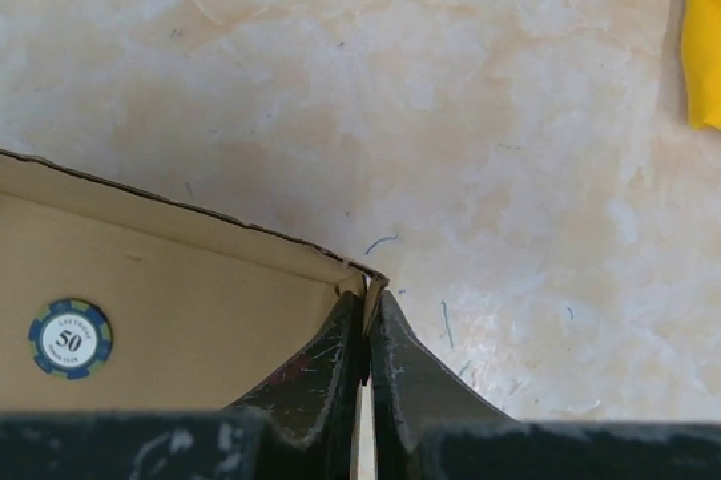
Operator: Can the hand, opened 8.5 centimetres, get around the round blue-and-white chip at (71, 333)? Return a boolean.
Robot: True
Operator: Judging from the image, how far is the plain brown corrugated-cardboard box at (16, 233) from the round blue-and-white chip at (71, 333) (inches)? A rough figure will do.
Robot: 2 inches
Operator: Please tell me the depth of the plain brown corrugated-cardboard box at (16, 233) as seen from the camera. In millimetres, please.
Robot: 281 millimetres
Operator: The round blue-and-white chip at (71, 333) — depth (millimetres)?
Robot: 280 millimetres
